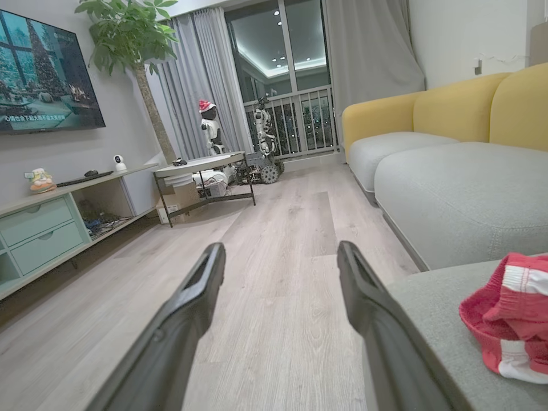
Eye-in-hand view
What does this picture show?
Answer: A living room with a sofa along the right, a TV and low cabinet on the left, and a balcony window at the back, seen between two dark gripper fingers.
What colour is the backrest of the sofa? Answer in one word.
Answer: Yellow
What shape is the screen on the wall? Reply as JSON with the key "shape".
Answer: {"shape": "rectangular"}
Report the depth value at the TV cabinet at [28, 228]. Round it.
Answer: approx. 5 ft
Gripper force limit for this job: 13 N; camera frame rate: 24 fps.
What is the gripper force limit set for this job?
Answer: The gripper force limit is 13 N.
